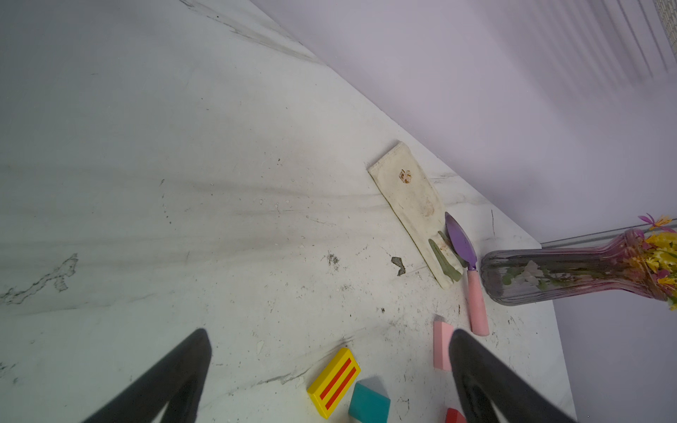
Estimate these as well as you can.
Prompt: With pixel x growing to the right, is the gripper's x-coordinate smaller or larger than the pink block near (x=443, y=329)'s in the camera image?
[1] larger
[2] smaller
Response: 2

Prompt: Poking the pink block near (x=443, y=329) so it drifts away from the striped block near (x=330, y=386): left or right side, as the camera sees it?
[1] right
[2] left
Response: 2

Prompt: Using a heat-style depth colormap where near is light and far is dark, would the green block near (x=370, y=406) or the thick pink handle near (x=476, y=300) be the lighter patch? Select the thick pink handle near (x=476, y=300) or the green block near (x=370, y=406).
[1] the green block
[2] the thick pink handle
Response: 1

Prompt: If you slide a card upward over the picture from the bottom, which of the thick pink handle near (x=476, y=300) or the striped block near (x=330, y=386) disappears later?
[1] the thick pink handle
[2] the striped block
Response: 1

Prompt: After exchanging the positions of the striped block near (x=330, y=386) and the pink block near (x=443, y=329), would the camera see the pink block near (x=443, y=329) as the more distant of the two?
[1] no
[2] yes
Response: 1

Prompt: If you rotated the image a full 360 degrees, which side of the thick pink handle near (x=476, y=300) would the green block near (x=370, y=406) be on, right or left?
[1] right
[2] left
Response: 2

